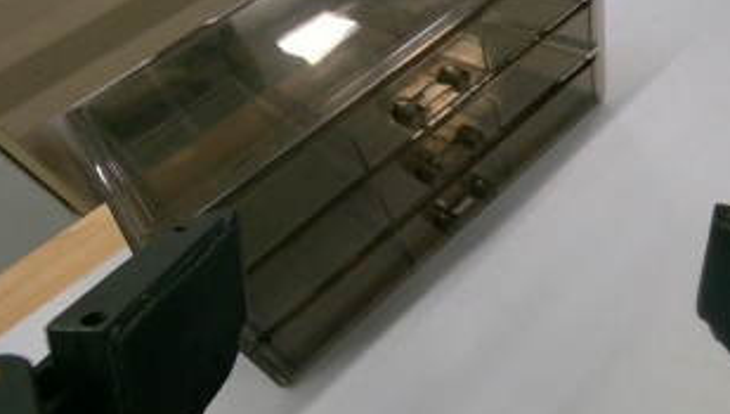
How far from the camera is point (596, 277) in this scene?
0.725 ft

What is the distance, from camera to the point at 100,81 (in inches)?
49.86

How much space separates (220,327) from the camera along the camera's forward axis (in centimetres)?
8.5

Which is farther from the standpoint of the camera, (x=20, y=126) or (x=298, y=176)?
(x=20, y=126)

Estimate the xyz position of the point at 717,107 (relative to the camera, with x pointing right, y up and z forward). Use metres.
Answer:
(0.190, 0.054, 0.257)

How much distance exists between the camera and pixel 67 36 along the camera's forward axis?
118.6cm

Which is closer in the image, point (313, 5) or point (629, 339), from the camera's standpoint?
point (629, 339)

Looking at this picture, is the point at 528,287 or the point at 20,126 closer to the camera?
the point at 528,287

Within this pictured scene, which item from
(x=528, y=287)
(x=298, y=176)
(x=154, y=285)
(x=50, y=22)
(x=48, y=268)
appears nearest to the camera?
(x=154, y=285)

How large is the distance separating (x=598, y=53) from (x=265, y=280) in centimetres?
20.8

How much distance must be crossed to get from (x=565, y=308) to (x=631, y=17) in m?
0.23

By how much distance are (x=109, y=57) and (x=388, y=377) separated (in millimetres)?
1262

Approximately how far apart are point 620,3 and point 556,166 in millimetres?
163

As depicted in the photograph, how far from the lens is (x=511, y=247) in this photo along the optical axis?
24.7 cm

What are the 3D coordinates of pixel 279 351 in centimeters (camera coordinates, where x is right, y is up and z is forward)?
(-3.6, -6.2, 22.5)

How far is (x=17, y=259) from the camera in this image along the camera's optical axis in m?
1.31

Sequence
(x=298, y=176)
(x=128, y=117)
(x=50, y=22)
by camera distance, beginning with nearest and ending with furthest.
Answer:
(x=298, y=176) → (x=128, y=117) → (x=50, y=22)

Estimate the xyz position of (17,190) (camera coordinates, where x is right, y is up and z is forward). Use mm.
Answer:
(-785, 38, 1245)

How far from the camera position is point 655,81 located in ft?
0.93

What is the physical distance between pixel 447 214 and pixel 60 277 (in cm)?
28.7

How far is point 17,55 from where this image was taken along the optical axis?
115.2 cm

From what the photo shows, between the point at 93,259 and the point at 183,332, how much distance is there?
13.74 inches

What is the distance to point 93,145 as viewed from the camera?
0.755 feet
